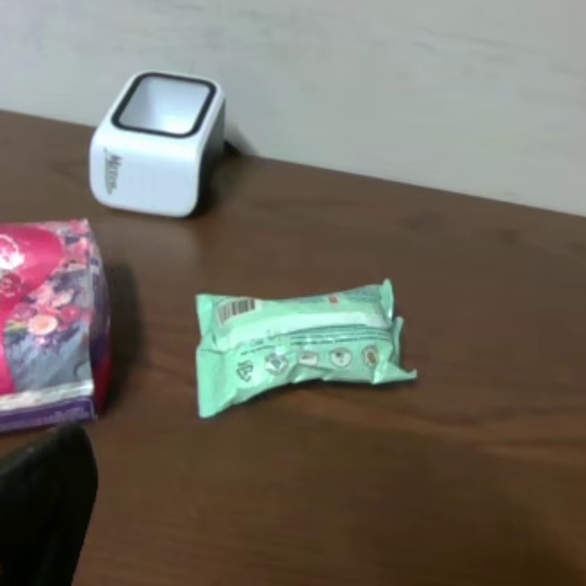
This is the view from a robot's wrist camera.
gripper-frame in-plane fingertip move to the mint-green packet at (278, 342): left: 5.6 cm, then down: 10.2 cm
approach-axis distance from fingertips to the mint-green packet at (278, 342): 20.1 cm
